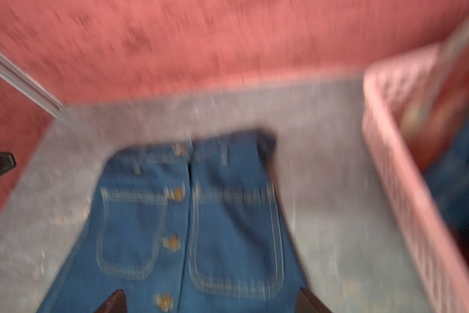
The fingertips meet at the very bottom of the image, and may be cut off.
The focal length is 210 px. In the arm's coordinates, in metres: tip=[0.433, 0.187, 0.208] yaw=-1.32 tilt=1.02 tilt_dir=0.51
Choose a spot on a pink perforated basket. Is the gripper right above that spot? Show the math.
Pink perforated basket: at (457, 305)
Going straight down, the gripper lands at: (266, 303)
Error right in the picture: about 0.150 m
Error up in the picture: about -0.002 m
Picture right, in the arm's axes = (cos(yaw), sin(yaw)) = (cos(-1.32), sin(-1.32)) = (0.248, -0.969)
Picture up, in the arm's axes = (-sin(yaw), cos(yaw)) = (0.969, 0.248)
Move = error right * picture right + error up * picture up = 0.150 * (0.248, -0.969) + (-0.002) * (0.969, 0.248) = (0.035, -0.146) m
Goal = tip + move = (0.433, 0.187) + (0.035, -0.146) = (0.468, 0.041) m
Length of the move = sqrt(0.035^2 + (-0.146)^2) = 0.150 m
Lined up (within 0.02 m)? 0.150 >= 0.02, so no
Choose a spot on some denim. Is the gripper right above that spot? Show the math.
Denim: at (231, 276)
Going straight down, the gripper lands at: (266, 303)
Error right in the picture: about -0.040 m
Error up in the picture: about 0.029 m
Picture right, in the arm's axes = (cos(yaw), sin(yaw)) = (cos(-1.32), sin(-1.32)) = (0.248, -0.969)
Picture up, in the arm's axes = (-sin(yaw), cos(yaw)) = (0.969, 0.248)
Move = error right * picture right + error up * picture up = -0.040 * (0.248, -0.969) + 0.029 * (0.969, 0.248) = (0.018, 0.046) m
Goal = tip + move = (0.433, 0.187) + (0.018, 0.046) = (0.451, 0.233) m
Length of the move = sqrt(0.018^2 + 0.046^2) = 0.049 m
Lined up (within 0.02 m)? 0.049 >= 0.02, so no
